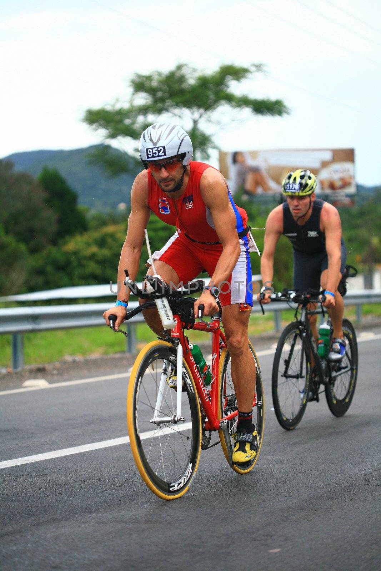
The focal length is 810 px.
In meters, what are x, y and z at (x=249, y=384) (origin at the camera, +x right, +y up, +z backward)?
(0.37, -0.62, -5.04)

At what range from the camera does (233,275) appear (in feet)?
16.1

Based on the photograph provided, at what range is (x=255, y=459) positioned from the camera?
5.05m

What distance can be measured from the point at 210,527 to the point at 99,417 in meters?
3.14

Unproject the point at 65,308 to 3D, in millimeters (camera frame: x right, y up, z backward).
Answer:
(-1622, -300, -10492)

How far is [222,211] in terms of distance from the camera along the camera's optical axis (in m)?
4.49

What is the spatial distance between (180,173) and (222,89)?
59.3 meters

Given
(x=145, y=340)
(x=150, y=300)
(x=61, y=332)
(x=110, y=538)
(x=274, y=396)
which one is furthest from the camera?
(x=61, y=332)

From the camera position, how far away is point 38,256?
195 ft

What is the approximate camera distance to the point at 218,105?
6184 centimetres

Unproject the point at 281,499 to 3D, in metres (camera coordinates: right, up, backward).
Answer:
(0.49, -1.16, -4.37)

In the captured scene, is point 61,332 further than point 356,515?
Yes

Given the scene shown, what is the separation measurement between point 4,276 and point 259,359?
44230 mm

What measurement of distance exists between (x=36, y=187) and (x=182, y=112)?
44.3 feet

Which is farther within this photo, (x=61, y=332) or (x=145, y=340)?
(x=61, y=332)

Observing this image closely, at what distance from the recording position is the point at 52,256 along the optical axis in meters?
58.5

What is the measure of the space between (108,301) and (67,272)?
30.6 m

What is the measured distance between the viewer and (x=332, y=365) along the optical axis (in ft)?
22.3

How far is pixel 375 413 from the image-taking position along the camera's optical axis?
22.6 ft

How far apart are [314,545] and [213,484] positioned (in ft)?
3.92

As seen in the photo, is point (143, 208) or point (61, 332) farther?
point (61, 332)

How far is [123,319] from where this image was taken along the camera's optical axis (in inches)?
172

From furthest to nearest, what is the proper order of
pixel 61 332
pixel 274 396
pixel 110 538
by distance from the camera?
1. pixel 61 332
2. pixel 274 396
3. pixel 110 538
